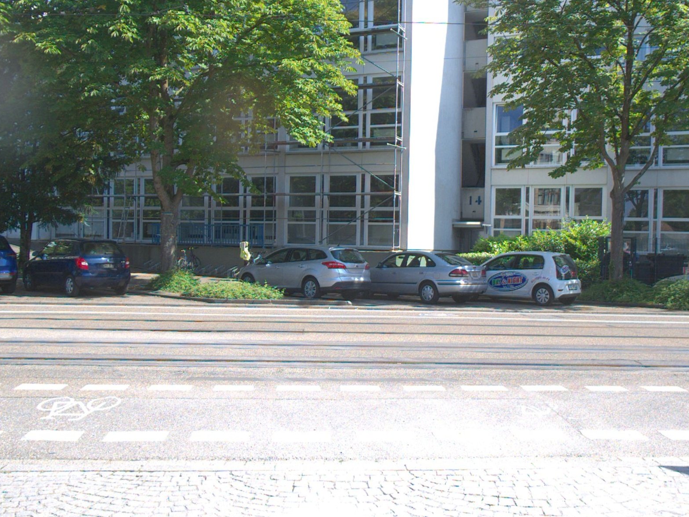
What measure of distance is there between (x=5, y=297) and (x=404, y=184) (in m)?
14.9

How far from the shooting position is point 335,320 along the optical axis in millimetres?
14449

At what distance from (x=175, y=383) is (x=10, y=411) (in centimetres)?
185

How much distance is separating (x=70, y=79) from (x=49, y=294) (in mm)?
5937

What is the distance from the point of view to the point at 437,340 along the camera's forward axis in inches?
460

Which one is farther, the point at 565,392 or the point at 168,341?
the point at 168,341

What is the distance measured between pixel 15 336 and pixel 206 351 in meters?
3.41

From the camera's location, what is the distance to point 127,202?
3472 cm

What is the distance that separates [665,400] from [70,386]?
256 inches

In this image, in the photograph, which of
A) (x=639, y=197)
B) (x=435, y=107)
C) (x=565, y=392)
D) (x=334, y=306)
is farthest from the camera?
(x=639, y=197)

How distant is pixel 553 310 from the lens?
18.2 m

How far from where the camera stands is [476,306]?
19.1 metres

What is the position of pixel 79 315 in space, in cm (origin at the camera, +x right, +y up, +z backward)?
(-541, -111, -1455)

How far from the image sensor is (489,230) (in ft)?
109

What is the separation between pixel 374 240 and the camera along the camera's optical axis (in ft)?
93.4

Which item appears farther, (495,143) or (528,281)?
(495,143)

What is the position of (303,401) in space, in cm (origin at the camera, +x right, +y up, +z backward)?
(-42, -141, -732)

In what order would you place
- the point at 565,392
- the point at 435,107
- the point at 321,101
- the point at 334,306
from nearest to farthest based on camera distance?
1. the point at 565,392
2. the point at 334,306
3. the point at 321,101
4. the point at 435,107

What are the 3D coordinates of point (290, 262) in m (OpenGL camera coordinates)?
(-1.52, -0.10, -20.14)

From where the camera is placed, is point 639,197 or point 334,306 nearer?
point 334,306

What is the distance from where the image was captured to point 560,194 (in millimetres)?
32072

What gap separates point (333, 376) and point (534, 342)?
14.6ft

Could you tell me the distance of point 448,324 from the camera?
46.4 ft
